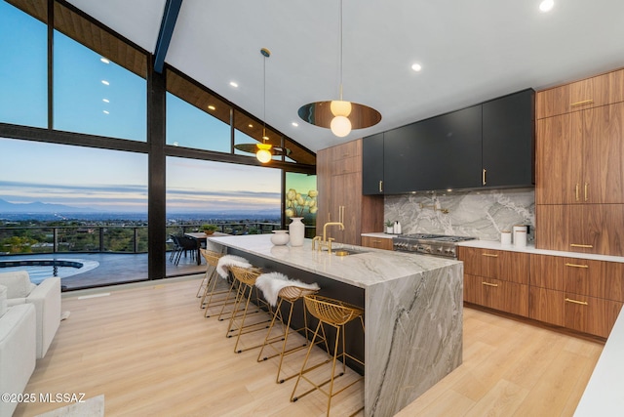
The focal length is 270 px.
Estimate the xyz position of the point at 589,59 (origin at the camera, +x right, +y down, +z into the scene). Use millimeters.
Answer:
(2626, -1412, 2582)

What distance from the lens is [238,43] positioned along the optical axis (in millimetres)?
3770

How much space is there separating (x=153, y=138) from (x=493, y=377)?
514cm

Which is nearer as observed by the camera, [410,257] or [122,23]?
[410,257]

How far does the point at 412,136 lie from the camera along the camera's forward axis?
156 inches

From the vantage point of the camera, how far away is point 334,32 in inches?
123

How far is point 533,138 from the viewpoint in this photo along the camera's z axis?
9.50ft

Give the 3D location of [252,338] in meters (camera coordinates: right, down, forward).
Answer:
(-0.58, 1.25, 2.63)

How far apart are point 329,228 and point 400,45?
127 inches

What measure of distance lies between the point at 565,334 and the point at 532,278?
1.89 feet

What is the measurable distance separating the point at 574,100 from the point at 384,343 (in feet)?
9.86

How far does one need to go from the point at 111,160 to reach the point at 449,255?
505 cm

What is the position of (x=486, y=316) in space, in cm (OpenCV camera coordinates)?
(199, 124, 311)

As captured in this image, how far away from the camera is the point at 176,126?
183 inches

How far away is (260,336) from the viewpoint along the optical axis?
2.67 meters

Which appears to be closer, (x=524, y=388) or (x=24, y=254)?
(x=524, y=388)

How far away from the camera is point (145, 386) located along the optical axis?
6.36 feet

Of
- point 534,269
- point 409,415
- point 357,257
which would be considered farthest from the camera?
point 534,269

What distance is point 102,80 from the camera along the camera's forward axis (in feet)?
13.4

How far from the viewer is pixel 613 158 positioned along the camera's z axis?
8.06 feet

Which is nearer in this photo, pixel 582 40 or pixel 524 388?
pixel 524 388

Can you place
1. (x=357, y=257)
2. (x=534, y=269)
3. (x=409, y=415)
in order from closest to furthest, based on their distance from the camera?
(x=409, y=415) < (x=357, y=257) < (x=534, y=269)

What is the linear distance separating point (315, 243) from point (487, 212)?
249cm
